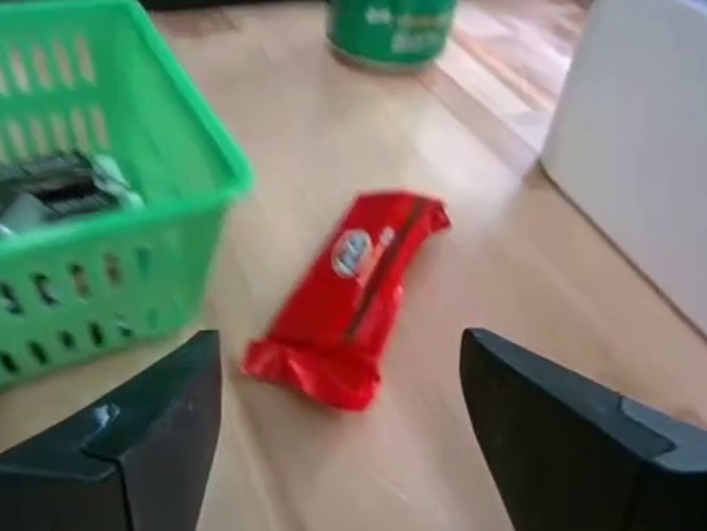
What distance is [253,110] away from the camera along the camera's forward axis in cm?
23.6

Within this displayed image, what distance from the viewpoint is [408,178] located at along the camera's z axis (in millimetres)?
218

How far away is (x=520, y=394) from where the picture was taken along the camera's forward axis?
0.087 meters

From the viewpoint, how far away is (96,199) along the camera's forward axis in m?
0.163

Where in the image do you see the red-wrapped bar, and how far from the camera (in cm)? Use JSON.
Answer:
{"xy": [351, 297], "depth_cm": 14.9}

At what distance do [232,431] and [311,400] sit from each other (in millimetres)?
23

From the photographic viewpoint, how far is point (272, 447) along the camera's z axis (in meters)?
0.130

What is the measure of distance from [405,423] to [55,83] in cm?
15.8

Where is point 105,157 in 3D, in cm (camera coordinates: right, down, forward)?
(-9.3, -4.0, 18.9)

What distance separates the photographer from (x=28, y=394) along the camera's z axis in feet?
0.419

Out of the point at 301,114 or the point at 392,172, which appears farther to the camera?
the point at 301,114

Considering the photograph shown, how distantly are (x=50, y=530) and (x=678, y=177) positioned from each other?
19.4cm

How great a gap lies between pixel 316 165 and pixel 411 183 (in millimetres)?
39

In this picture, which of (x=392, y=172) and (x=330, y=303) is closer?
(x=330, y=303)

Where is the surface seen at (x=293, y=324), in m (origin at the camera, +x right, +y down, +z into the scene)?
(-0.017, 0.016, 0.146)

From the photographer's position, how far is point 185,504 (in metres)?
0.077

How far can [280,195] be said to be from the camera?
19.8cm

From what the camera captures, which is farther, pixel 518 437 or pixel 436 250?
pixel 436 250
